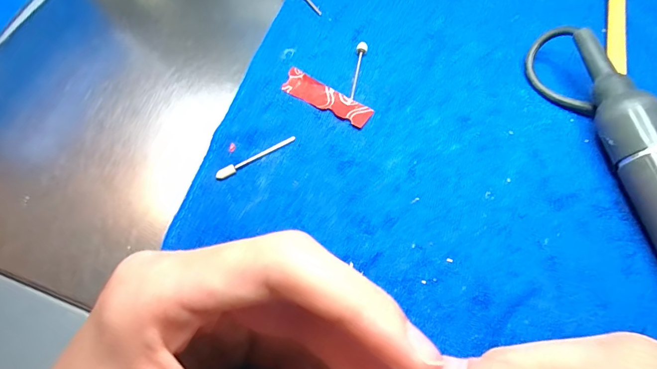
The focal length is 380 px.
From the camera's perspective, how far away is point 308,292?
0.095 metres

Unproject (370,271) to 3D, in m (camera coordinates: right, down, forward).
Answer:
(0.020, 0.042, 0.180)

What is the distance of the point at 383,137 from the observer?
0.213m

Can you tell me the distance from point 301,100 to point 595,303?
181 mm

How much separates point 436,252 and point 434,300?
23 mm

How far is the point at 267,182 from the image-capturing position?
20.7 cm

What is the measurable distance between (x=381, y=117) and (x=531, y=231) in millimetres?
98

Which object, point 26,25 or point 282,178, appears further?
point 26,25

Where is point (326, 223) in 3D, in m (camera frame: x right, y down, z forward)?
(-0.001, 0.020, 0.194)

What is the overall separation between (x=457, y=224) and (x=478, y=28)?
140 mm

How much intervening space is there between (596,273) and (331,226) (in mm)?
124

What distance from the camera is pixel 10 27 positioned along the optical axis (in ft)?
0.976

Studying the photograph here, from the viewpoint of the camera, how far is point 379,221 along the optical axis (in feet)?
0.630

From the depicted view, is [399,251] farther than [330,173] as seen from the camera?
No

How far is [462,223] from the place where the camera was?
18.8 centimetres

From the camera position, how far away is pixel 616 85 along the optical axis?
18.4 centimetres

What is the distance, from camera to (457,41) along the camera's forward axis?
24.3 cm

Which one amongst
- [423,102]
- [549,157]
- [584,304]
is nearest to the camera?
[584,304]

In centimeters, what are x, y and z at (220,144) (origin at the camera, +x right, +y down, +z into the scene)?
(-6.2, -2.3, 21.7)

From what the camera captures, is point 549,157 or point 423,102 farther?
point 423,102

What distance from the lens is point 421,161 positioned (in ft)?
0.672

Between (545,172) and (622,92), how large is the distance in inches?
1.96

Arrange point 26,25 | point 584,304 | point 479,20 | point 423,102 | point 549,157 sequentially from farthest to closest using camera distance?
point 26,25, point 479,20, point 423,102, point 549,157, point 584,304
